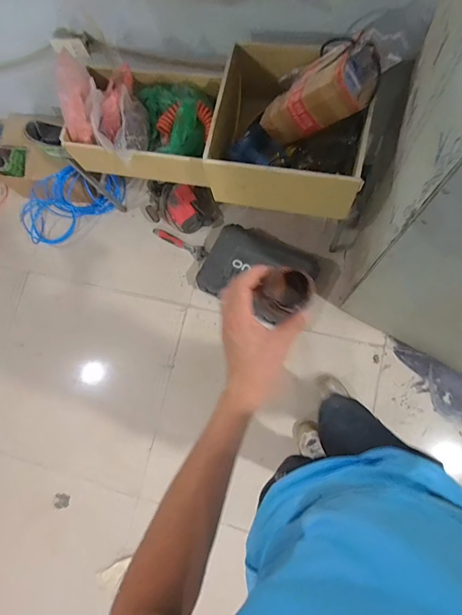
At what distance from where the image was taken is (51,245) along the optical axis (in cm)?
169.5

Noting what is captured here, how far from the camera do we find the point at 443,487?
506mm

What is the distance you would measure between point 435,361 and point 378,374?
0.209 m

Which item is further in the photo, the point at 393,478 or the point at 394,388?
the point at 394,388

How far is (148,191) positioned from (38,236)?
1.827 feet

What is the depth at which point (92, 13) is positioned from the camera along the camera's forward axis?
104.4 cm

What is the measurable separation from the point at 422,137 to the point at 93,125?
32.38 inches

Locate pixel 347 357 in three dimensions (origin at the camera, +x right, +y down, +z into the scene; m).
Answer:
(0.449, 0.195, 1.395)

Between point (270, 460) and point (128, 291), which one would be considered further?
point (128, 291)

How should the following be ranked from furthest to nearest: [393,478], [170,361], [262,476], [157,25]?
[170,361] → [262,476] → [157,25] → [393,478]

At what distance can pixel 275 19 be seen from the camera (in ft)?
3.054

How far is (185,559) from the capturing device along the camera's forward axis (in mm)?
345

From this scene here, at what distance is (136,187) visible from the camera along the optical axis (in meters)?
1.600

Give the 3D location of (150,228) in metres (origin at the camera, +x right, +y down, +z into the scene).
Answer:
(-0.366, -0.356, 1.628)

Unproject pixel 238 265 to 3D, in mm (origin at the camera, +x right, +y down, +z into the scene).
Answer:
(29, -165, 1415)

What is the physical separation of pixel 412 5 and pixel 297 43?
0.888 ft

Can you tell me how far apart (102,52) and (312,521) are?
1431mm

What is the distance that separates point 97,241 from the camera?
5.493 feet

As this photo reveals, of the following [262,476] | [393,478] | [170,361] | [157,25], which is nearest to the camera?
[393,478]

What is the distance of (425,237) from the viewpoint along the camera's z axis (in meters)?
0.616

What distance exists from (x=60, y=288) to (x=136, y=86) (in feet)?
3.178

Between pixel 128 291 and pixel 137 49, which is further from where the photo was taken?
pixel 128 291

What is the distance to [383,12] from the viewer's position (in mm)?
884
